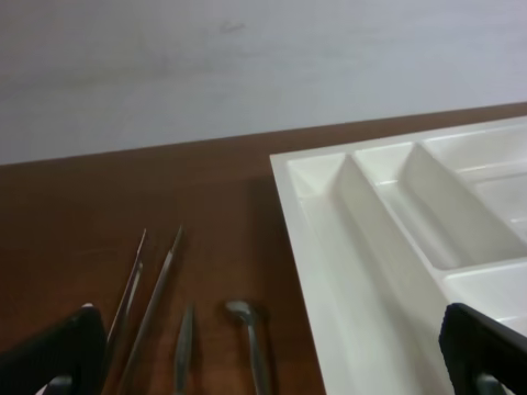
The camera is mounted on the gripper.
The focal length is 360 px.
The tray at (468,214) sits 297 mm from the gripper's fingertips.
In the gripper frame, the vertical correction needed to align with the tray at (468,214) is 87 mm down.
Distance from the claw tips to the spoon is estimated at 217 mm.
